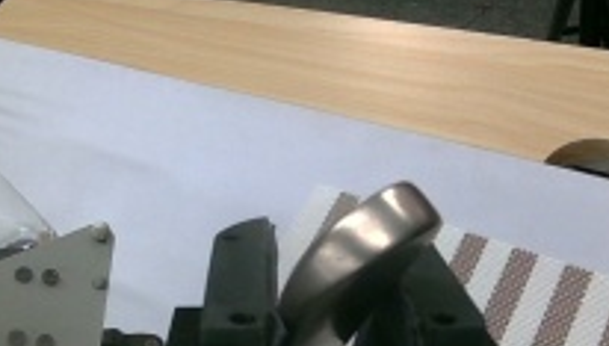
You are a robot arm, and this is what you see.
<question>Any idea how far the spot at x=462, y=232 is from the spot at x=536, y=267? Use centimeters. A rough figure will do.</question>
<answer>4</answer>
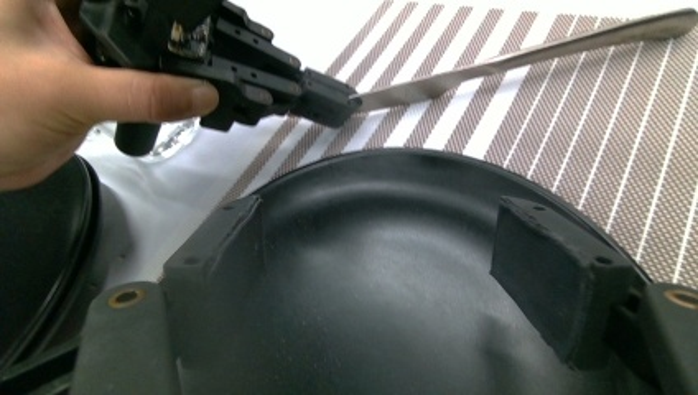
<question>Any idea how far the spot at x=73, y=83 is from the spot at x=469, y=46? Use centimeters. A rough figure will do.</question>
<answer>22</answer>
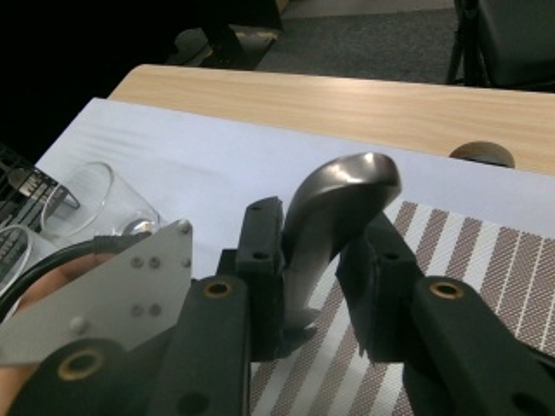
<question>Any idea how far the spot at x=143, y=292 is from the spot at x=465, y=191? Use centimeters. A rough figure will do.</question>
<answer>23</answer>
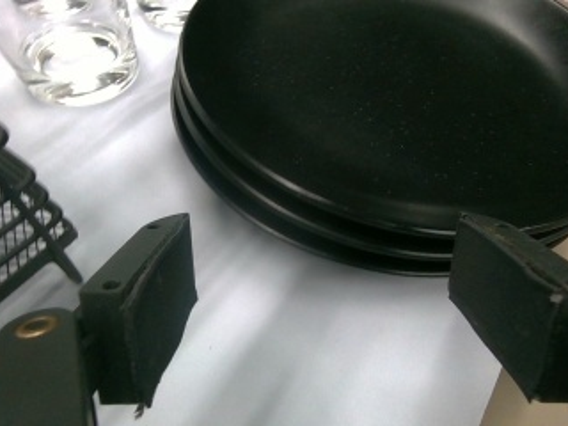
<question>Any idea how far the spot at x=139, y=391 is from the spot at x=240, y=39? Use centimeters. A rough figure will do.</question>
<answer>19</answer>
